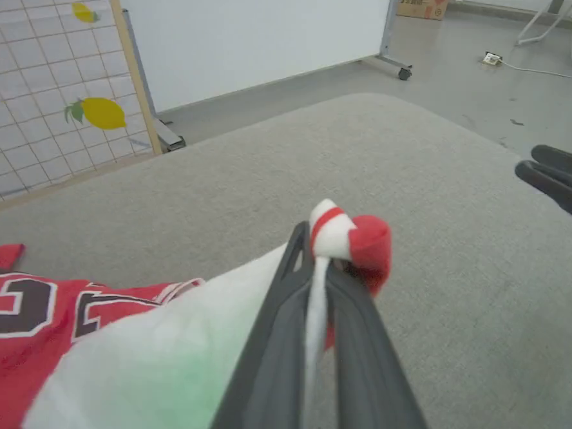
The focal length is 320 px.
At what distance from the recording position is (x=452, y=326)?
0.744 ft

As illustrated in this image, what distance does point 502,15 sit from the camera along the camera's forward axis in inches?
102.72

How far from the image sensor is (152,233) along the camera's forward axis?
0.278 meters

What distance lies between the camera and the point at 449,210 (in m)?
0.314

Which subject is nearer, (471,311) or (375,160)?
(471,311)

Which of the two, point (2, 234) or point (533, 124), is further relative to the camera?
point (533, 124)

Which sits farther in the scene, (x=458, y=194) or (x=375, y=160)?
(x=375, y=160)

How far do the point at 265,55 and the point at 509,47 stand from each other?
1967 millimetres

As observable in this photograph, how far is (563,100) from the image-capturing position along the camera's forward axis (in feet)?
4.808

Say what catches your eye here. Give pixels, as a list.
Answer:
- white sleeve (152, 368)
- red-striped cuff (346, 236)

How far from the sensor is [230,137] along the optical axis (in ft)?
1.340

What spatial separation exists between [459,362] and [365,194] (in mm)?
172

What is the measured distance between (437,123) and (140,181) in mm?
423

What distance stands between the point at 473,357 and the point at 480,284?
0.221 feet

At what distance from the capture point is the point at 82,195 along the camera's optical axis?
32.0 centimetres

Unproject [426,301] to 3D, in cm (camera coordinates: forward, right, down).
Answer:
(23.9, 11.0, 6.8)

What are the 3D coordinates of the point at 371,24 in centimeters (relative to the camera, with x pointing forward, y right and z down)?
(133.1, 37.6, -84.1)

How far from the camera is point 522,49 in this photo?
6.545ft
